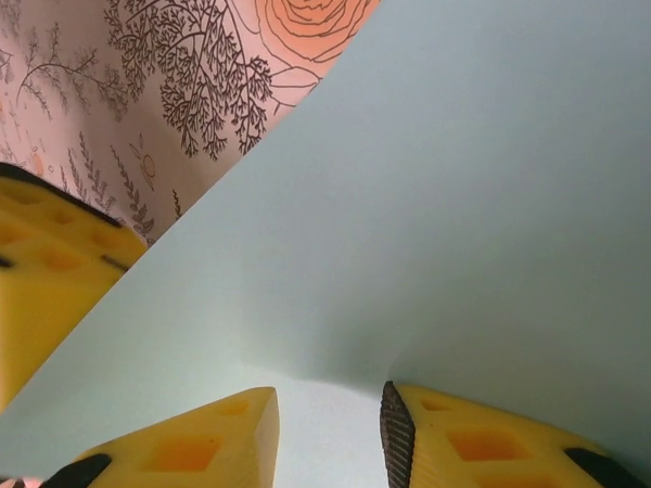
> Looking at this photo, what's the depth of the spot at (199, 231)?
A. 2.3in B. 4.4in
B.
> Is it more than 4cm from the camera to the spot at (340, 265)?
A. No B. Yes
B.
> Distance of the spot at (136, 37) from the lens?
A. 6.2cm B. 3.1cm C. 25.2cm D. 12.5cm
D.
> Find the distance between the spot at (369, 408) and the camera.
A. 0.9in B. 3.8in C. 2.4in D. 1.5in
B.
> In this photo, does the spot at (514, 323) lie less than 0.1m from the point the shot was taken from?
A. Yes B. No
A.
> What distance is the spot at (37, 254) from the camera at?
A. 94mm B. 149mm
A.
